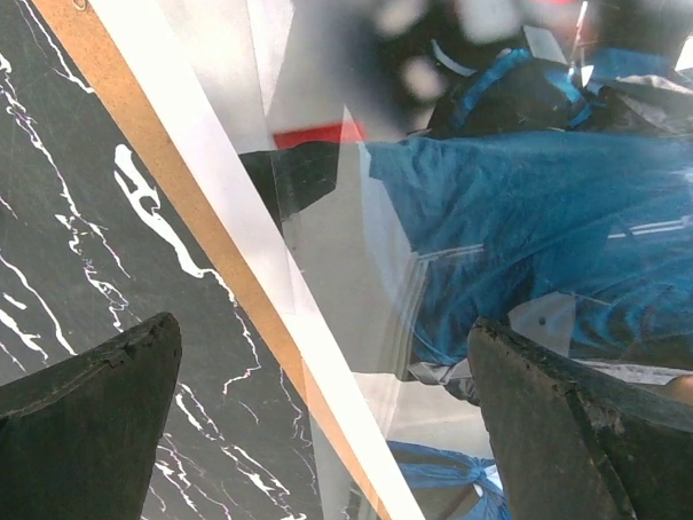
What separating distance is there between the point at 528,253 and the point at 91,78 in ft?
0.417

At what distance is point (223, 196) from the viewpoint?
146 mm

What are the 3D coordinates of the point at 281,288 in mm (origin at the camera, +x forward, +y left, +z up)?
(163, 22, -9)

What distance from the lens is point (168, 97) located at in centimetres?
13.0

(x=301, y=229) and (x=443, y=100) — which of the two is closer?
(x=443, y=100)

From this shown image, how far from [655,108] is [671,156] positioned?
12 mm

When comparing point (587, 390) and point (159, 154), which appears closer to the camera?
point (587, 390)

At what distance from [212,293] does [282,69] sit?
0.091m

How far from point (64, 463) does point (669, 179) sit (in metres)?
0.134

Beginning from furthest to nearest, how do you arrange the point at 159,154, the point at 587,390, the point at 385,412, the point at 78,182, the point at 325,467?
the point at 325,467 > the point at 385,412 > the point at 78,182 > the point at 159,154 > the point at 587,390

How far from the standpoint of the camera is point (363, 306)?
158 mm

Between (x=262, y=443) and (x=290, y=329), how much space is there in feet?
0.301

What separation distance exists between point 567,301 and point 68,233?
0.566 feet

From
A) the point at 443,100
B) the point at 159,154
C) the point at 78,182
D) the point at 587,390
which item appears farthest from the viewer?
the point at 78,182

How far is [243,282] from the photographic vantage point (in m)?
0.167

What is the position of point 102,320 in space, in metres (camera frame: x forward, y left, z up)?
(0.211, 0.106, -0.026)

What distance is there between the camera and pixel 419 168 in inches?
4.92

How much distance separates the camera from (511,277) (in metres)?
0.137

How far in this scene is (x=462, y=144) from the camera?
118mm

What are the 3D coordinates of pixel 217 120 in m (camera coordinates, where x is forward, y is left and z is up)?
(0.131, 0.034, 0.037)

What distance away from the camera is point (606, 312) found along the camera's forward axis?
0.446 ft

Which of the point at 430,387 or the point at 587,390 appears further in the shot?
the point at 430,387

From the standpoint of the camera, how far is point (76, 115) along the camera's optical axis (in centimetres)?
14.8
